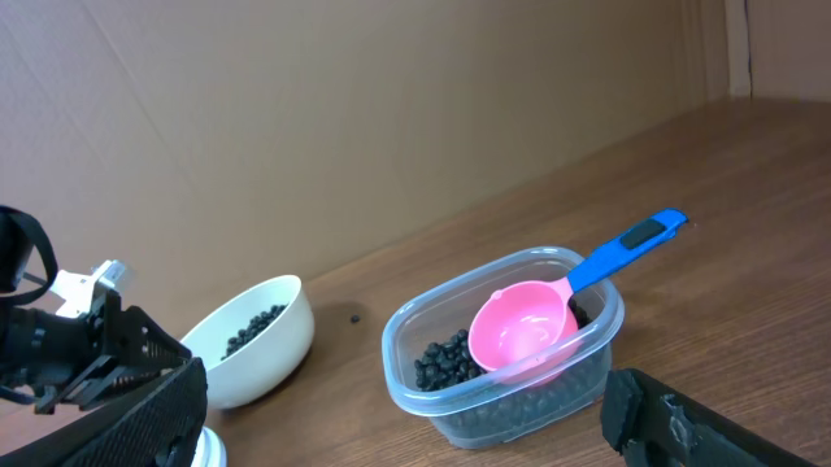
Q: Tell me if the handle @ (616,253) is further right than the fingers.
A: Yes
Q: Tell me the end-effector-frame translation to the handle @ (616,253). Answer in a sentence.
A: In the gripper frame, the offset from the fingertips to the handle @ (616,253) is 0.126 m right, 0.049 m down and 0.160 m forward.
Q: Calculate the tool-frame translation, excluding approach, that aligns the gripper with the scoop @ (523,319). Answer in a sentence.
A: In the gripper frame, pointing the fingers straight at the scoop @ (523,319) calls for a shift of 0.079 m right and 0.111 m down.
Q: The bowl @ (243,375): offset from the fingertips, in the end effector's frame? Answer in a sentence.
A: The TCP reaches the bowl @ (243,375) after a tool-frame translation of 0.158 m left, 0.213 m down and 0.228 m forward.
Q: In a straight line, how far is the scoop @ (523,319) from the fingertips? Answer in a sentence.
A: The scoop @ (523,319) sits 0.223 m from the gripper's fingertips.
